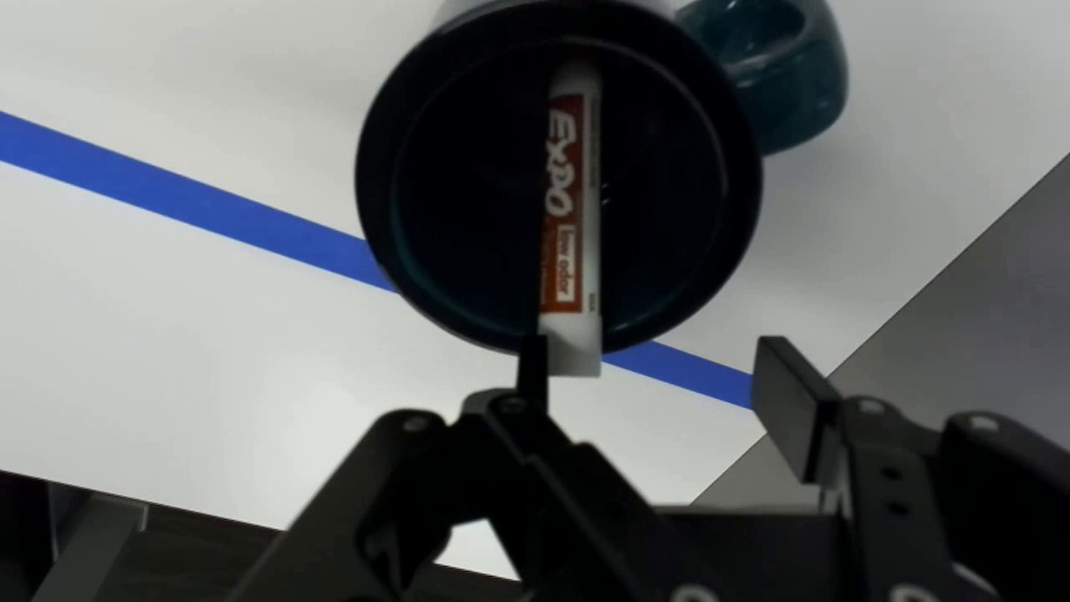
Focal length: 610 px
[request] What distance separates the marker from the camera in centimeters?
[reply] Roughly 17.7 cm
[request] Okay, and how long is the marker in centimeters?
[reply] Roughly 9.4 cm
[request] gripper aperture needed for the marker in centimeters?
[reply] Roughly 1.6 cm
